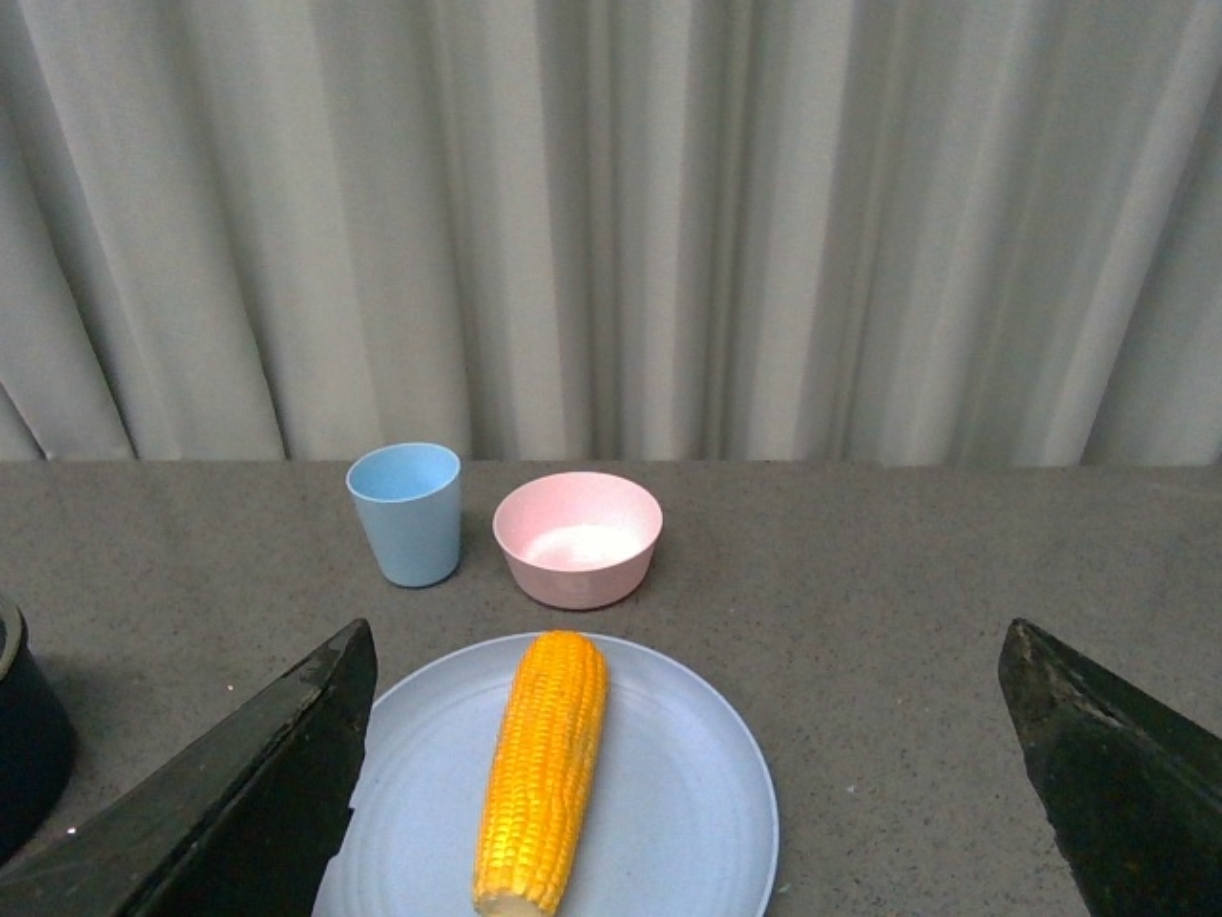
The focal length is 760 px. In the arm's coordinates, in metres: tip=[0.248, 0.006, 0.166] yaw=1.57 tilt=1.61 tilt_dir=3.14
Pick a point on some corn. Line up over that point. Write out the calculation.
Corn: pixel (545, 767)
Spot straight below the gripper: below the picture
Error right in the picture: about -0.045 m
Error up in the picture: about 0.171 m
Picture right, in the arm's axes = (cos(yaw), sin(yaw)) = (cos(1.57), sin(1.57)) = (0.001, 1.000)
Picture up, in the arm's axes = (-sin(yaw), cos(yaw)) = (-1.000, 0.001)
Move = error right * picture right + error up * picture up = -0.045 * (0.001, 1.000) + 0.171 * (-1.000, 0.001) = (-0.171, -0.045) m
New position = tip + move = (0.248, 0.006) + (-0.171, -0.045) = (0.077, -0.039) m
Length of the move = sqrt((-0.171)^2 + (-0.045)^2) = 0.177 m
Already lined up (within 0.02 m)? 0.177 >= 0.02, so no
